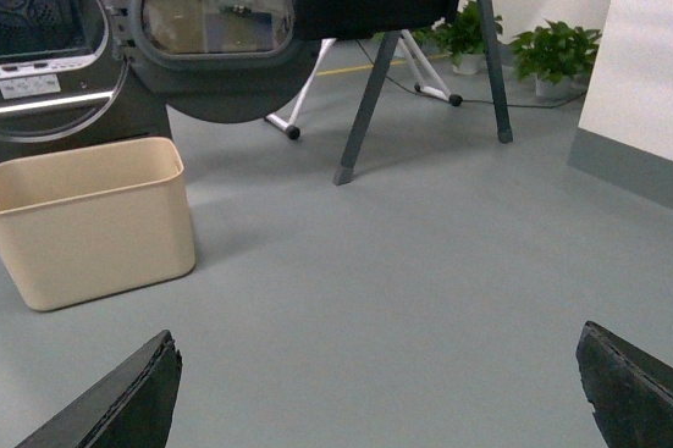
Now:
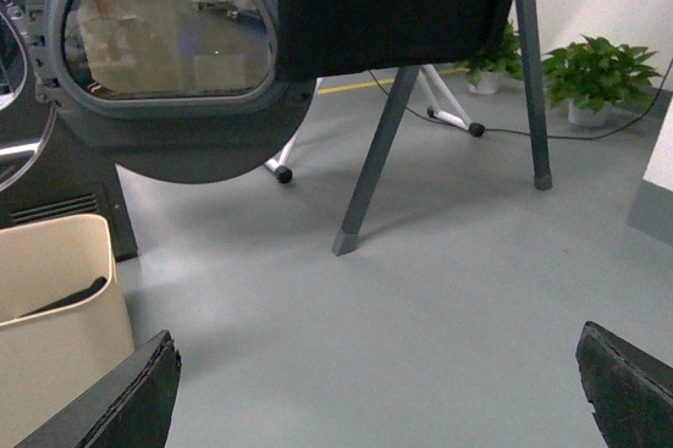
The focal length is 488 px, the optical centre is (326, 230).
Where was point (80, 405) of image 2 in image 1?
on the gripper
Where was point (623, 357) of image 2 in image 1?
on the gripper
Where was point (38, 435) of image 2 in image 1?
on the gripper
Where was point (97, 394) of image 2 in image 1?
on the gripper
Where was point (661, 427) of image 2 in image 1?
on the gripper
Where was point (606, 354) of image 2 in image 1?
on the gripper
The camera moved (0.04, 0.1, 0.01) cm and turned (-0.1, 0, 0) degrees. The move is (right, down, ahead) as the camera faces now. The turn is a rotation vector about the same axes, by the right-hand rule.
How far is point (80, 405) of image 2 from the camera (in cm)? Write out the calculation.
Match in image 1: it moves with the camera, so can't triangulate
Depth: about 7.4 cm
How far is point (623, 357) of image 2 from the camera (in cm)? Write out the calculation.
Match in image 1: it moves with the camera, so can't triangulate
Depth: about 8.6 cm
